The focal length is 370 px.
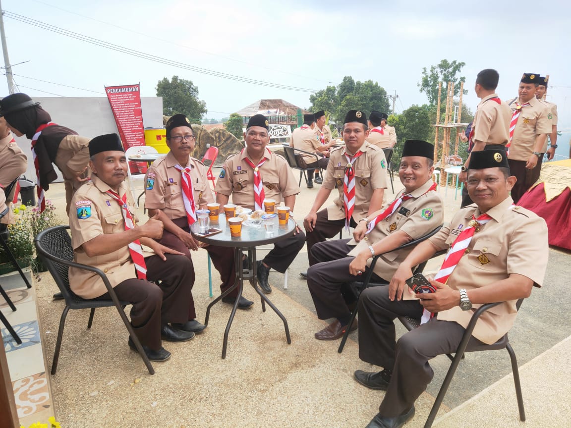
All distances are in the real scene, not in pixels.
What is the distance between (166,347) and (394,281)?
1.69m

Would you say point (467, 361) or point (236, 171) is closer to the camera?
point (467, 361)

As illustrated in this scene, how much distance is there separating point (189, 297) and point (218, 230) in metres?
0.55

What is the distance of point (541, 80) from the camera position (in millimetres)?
4664

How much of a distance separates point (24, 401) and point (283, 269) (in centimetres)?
207

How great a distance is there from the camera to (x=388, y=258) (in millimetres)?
2523

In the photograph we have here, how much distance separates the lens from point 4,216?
317 cm

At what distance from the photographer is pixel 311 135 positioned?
7.74 metres

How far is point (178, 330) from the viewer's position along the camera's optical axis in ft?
9.15

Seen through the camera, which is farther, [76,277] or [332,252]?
[332,252]

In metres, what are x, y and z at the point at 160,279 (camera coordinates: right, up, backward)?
(-0.90, -0.47, -2.64)

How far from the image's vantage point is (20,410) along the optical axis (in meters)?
2.05

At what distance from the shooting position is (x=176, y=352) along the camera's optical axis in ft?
8.58

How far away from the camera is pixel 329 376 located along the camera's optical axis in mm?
2359

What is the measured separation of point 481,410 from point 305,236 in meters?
1.88

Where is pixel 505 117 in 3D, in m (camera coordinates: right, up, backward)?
(2.47, 1.08, -4.13)

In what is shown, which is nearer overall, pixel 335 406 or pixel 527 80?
pixel 335 406

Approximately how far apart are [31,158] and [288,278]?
7.65 m

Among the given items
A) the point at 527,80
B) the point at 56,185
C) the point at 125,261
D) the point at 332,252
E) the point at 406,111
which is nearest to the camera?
the point at 125,261

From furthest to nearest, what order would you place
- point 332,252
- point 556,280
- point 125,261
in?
point 556,280 → point 332,252 → point 125,261

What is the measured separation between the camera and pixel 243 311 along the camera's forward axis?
10.4 ft

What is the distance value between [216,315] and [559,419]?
7.77 feet

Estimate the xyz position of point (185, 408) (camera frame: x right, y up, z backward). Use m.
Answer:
(-0.57, -1.11, -2.11)
